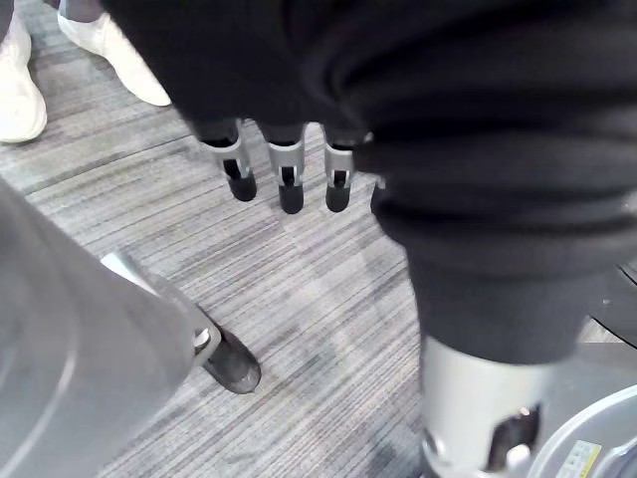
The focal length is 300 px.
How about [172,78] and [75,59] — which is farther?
[75,59]

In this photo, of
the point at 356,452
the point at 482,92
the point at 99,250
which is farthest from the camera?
the point at 356,452

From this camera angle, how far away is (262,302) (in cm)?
56.2

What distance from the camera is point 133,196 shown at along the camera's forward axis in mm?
537

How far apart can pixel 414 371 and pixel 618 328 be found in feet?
1.133

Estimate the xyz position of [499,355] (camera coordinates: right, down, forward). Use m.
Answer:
(0.034, 0.022, 0.060)

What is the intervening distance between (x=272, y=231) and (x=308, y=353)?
0.246m

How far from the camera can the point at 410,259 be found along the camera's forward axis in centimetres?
6.5

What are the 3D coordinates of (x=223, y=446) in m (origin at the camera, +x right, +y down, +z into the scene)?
(-0.167, 0.324, 0.484)

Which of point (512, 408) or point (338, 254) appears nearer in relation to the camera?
point (512, 408)

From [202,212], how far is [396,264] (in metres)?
0.422

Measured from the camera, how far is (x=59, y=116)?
1.731 feet

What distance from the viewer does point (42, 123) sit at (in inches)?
20.10

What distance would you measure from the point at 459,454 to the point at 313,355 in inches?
20.56

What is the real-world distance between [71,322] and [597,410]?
0.670 m

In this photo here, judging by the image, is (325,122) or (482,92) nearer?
(482,92)

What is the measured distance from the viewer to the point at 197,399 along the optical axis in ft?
1.599

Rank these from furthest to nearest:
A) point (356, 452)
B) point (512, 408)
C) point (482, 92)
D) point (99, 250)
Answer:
point (356, 452) > point (99, 250) > point (512, 408) > point (482, 92)

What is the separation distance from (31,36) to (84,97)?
15.5 centimetres

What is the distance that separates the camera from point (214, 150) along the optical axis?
151 millimetres

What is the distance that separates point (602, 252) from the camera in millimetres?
48

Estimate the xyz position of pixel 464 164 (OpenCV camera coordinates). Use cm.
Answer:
(2.3, -1.4, 5.0)

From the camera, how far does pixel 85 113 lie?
54.5cm
